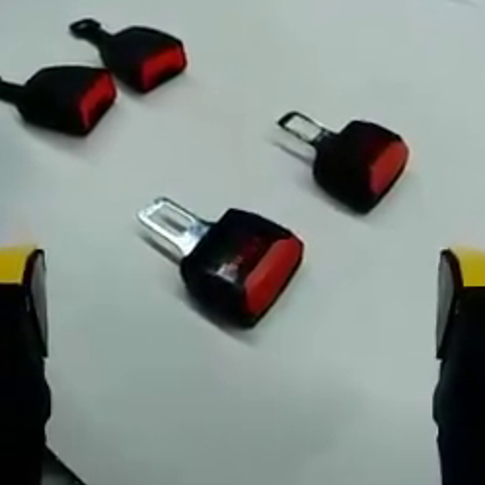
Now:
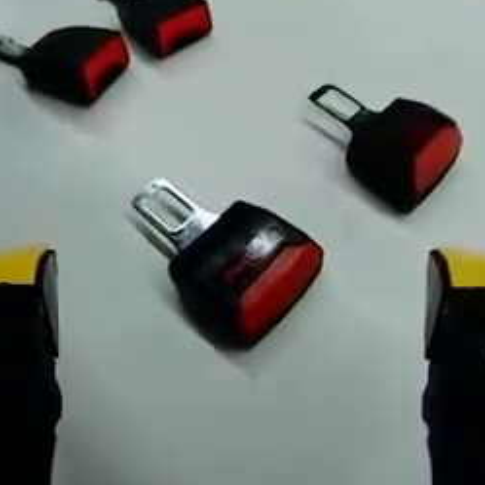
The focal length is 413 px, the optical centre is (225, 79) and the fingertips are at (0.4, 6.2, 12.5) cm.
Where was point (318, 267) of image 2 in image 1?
[300, 258]
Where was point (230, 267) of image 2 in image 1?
[232, 261]
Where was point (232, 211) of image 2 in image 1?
[227, 217]
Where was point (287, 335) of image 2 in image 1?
[279, 315]
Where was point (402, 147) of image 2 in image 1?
[358, 160]
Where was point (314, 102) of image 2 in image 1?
[282, 126]
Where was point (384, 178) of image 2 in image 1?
[345, 186]
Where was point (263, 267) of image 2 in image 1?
[259, 259]
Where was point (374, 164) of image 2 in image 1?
[336, 175]
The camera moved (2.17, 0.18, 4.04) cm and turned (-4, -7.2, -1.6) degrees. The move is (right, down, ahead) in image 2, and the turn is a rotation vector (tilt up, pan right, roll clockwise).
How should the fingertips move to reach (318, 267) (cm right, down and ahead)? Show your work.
Same point in image 1: (300, 258)
Lens distortion: significant, but it mostly cancels in the depth
Without the rotation = (300, 258) rotated by (4, 7.2, 1.6) degrees = (348, 232)
Shift in y = 232 - 267 = -35 px
Pixels from centre = 232 - 79 = 153 px
Depth = (focal length * move down - pixels from centre * move ahead) / shift = (413 * 0.18 - 153 * 4.04) / (-35) = (74.34 - 618.12) / (-35) = -543.78 / (-35) = 15.5 cm
Right of the camera: about 3.8 cm
Down from the camera: about 7.8 cm
From the fingertips = (right, down, depth) - fingertips = (3.8, 7.8, 15.5) - (0.4, 6.2, 12.5) = (3.4, 1.6, 3.0) cm
Between the fingers? no
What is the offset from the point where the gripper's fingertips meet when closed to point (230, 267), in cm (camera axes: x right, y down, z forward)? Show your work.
Same point in image 1: (232, 261)
Lens distortion: significant, but it mostly cancels in the depth
Without the rotation = (232, 261) rotated by (4, 7.2, 1.6) degrees = (279, 230)
Shift in x = 279 - 230 = 49 px
Pixels from centre = 279 - 225 = 54 px
Depth = (focal length * move right - pixels from centre * move ahead) / shift = (413 * 2.17 - 54 * 4.04) / 49 = (896.21 - 218.16) / 49 = 678.05 / 49 = 13.8 cm
Right of the camera: about 0.2 cm
Down from the camera: about 6.8 cm
From the fingertips = (right, down, depth) - fingertips = (0.2, 6.8, 13.8) - (0.4, 6.2, 12.5) = (-0.2, 0.6, 1.3) cm
Between the fingers? maybe
